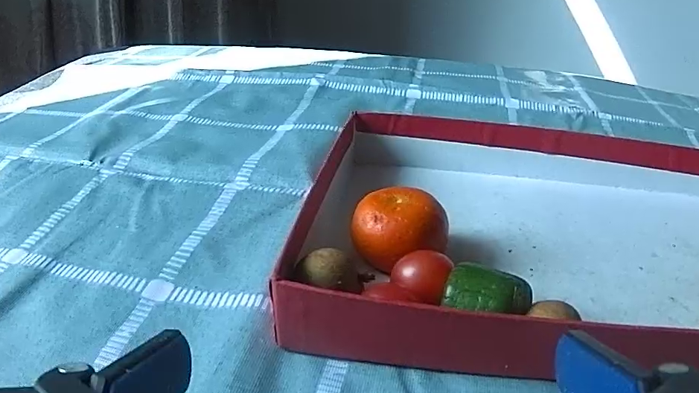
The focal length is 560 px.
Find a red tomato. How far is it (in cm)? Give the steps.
Pixel: (420, 271)
Edge pixels: (395, 264), (446, 282)
Size in the image = √((446 − 395)² + (282 − 264)²) = 54 px
Actual size ≈ 2.2 cm
Distance = focal length × actual size ÷ size in the image = 560 × 2.2 ÷ 54 = 22.8 cm
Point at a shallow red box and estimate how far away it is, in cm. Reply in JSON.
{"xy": [636, 224], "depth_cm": 30.5}
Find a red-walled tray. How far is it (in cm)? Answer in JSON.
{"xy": [313, 321], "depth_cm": 19.2}
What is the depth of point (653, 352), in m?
0.179
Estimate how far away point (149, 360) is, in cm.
11.3
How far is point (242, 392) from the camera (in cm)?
18.4
